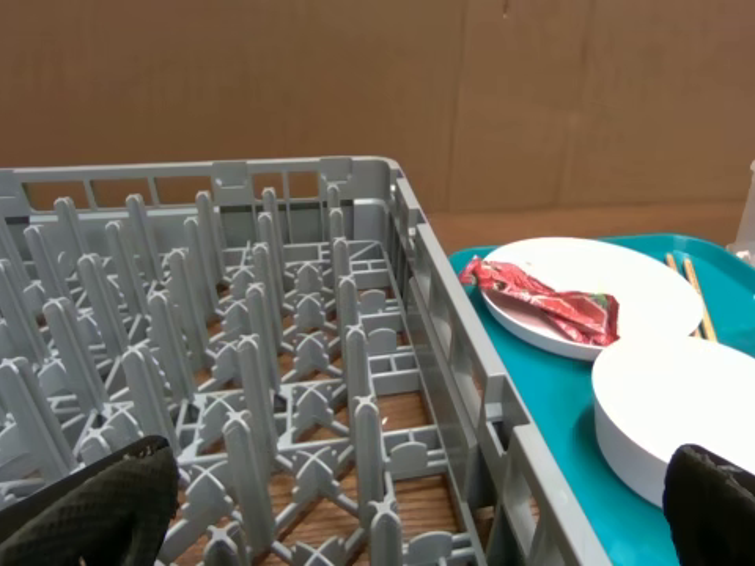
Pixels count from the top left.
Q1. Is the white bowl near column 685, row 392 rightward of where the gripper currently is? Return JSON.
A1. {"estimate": true}

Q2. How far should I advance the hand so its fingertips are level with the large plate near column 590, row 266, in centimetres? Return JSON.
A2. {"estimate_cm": 38.2}

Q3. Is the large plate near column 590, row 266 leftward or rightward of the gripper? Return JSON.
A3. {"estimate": "right"}

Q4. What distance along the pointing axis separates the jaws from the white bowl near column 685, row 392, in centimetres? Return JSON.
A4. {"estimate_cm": 19.5}

